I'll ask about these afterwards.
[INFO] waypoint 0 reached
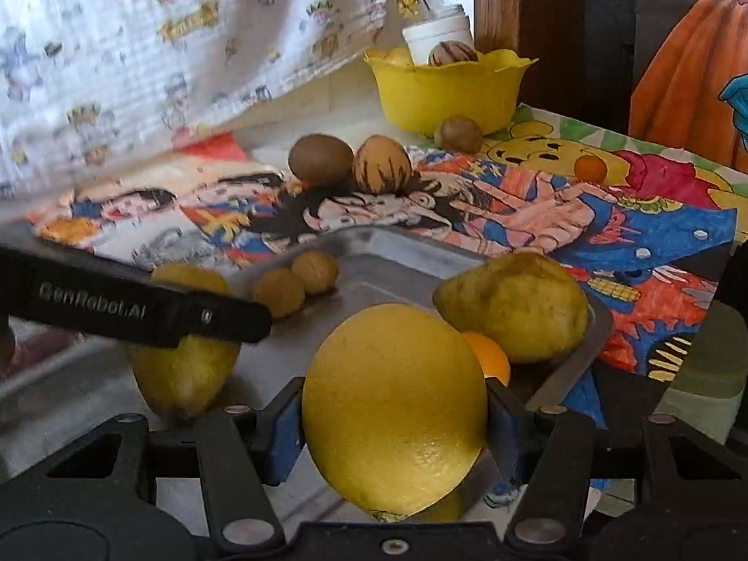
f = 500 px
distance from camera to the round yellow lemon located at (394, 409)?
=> That's 10.6 cm.
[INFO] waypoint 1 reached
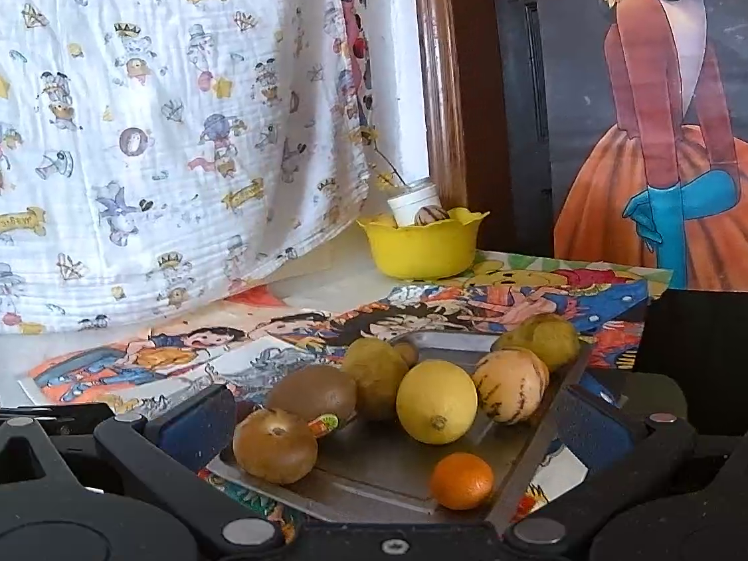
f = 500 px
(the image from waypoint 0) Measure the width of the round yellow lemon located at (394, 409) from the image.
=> 4.7 cm, roughly.
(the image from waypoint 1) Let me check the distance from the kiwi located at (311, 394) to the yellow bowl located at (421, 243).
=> The distance is about 45.9 cm.
